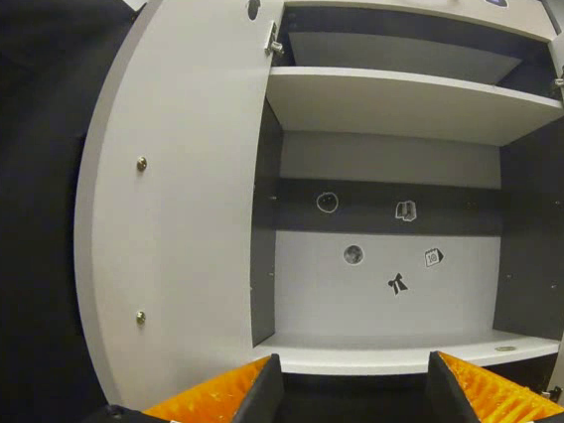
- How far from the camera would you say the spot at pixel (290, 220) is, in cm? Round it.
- Its depth is about 61 cm.
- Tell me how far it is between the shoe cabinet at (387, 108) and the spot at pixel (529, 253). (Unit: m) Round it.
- Around 0.38 m.
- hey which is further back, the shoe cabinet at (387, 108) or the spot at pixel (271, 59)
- The shoe cabinet at (387, 108) is farther.
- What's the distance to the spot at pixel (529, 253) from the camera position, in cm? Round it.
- 42 cm or so.
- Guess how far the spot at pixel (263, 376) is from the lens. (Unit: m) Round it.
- 0.12 m from the camera.
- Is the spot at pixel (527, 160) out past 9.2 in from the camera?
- Yep.
